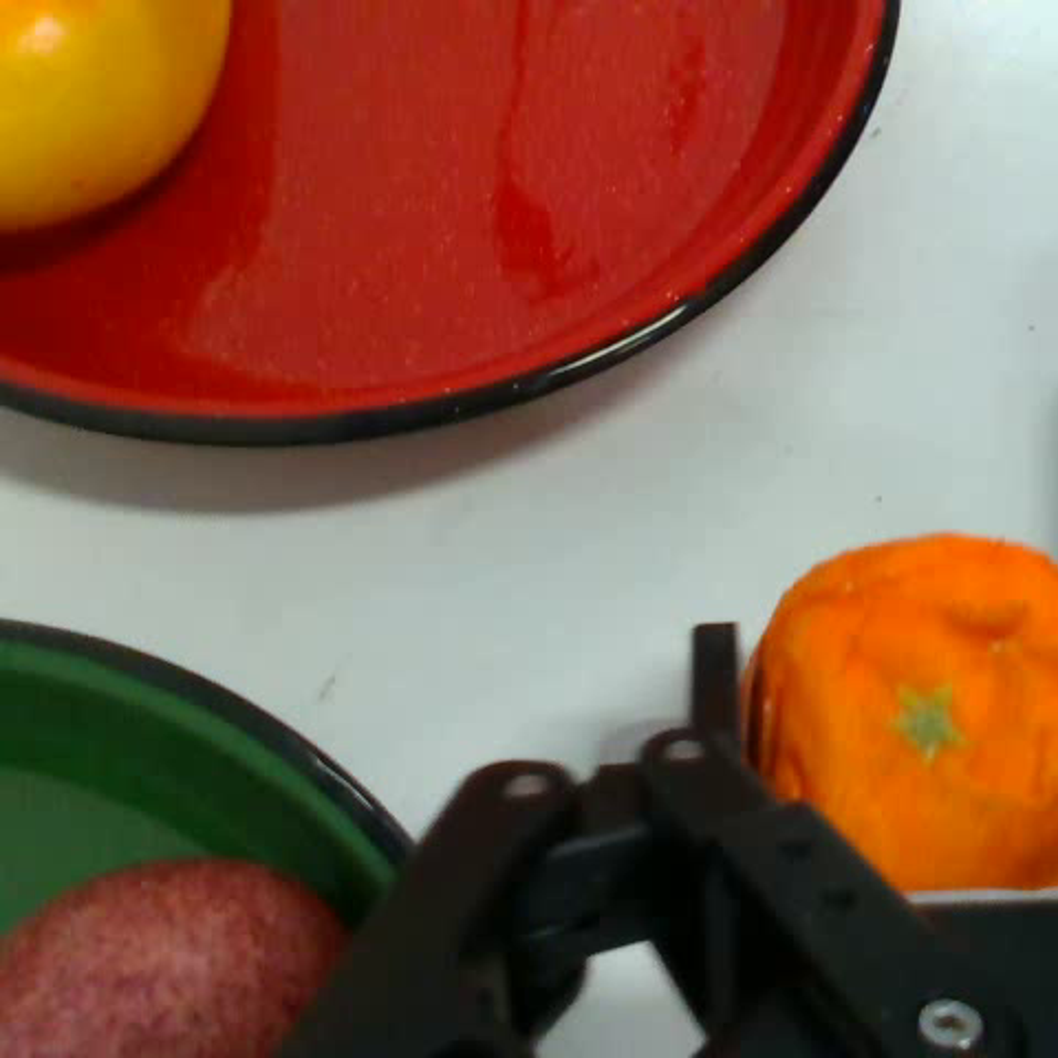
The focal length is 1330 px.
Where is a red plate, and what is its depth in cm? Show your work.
Location: (554, 199)
Opposite edges: (78, 221), (799, 221)
Apparent size = 799 − 78 = 721 px
Actual size ≈ 14.9 cm
Depth = focal length × actual size / apparent size = 1330 × 14.9 / 721 = 27.5 cm
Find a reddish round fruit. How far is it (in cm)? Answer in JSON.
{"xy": [166, 959], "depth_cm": 17.6}
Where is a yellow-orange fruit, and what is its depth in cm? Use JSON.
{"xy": [89, 91], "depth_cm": 25.1}
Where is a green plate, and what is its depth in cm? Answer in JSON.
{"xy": [133, 715], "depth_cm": 21.0}
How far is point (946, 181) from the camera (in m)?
0.298
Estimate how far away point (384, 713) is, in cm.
23.9
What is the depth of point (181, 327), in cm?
26.6
